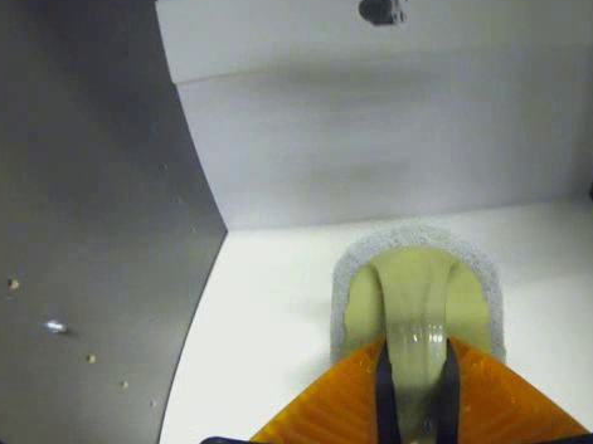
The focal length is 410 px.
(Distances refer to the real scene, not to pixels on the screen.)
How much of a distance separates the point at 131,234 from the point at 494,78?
0.28m

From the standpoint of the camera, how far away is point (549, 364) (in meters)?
0.20

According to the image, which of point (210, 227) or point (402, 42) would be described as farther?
point (210, 227)

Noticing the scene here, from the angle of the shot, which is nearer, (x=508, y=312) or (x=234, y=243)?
(x=508, y=312)

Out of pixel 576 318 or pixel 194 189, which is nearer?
pixel 576 318

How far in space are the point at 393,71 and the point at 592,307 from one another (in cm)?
23.4

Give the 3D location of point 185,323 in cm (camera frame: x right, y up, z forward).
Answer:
(-8.6, -8.6, 29.3)

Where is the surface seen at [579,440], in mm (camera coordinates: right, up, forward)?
(53, -57, 60)

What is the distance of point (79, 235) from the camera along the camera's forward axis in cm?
19.8

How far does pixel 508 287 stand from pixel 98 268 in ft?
0.85

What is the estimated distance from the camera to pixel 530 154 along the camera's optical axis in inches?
11.40

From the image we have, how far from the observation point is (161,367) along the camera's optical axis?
249 millimetres

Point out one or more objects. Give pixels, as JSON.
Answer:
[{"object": "cabinet", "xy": [19, 177]}, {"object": "brush", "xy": [421, 303]}]

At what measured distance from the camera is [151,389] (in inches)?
9.11

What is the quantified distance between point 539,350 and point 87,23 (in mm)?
343

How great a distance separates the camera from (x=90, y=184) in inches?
8.20

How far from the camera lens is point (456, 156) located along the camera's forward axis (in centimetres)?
30.2

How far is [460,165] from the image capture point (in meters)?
0.31
